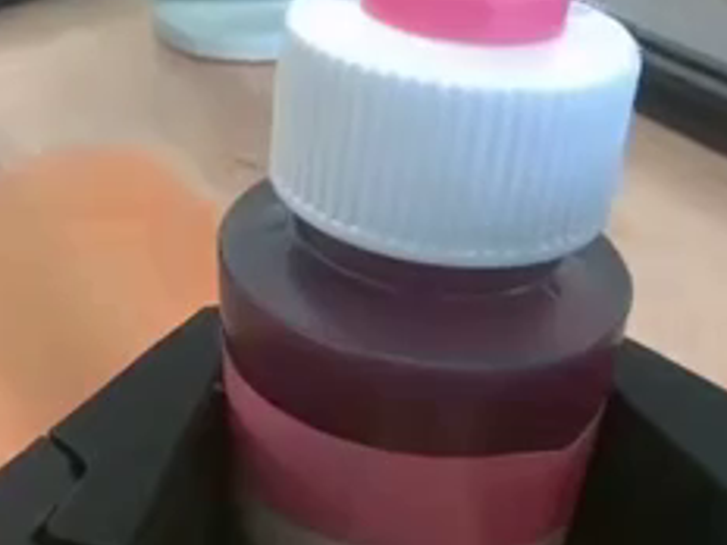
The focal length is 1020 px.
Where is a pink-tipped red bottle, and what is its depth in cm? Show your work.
Position in the image: (427, 292)
Edges: (269, 180), (611, 194)
Span in pixels = √((611 - 269)² + (194 - 180)²) = 342 px
Real span ≈ 2.5 cm
Distance from the camera = focal length × real span / span in pixels = 1020 × 2.5 / 342 = 7.5 cm
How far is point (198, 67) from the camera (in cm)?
41.2
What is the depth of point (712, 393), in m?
0.08
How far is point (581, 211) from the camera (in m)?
0.07
